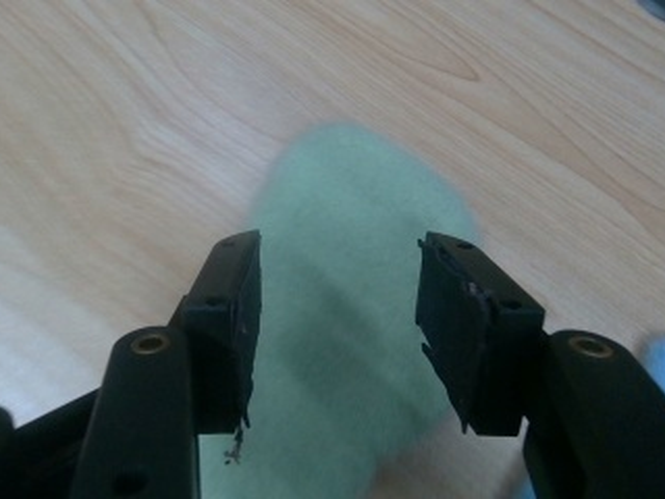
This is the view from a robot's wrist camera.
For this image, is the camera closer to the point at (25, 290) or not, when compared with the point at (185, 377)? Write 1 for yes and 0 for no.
0
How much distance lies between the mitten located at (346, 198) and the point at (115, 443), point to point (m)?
The point at (115, 443) lies at a distance from the mitten located at (346, 198) of about 0.117 metres.
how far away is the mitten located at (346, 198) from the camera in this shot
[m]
The mitten located at (346, 198) sits 0.155 metres from the camera.
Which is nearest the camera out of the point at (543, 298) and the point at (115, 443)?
Comparing the point at (543, 298) and the point at (115, 443), the smaller distance from the camera belongs to the point at (115, 443).
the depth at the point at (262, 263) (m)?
The distance between the camera and the point at (262, 263) comes out to 0.142 metres.
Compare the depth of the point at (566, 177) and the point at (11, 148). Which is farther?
For the point at (566, 177) versus the point at (11, 148), the deeper object is the point at (566, 177).
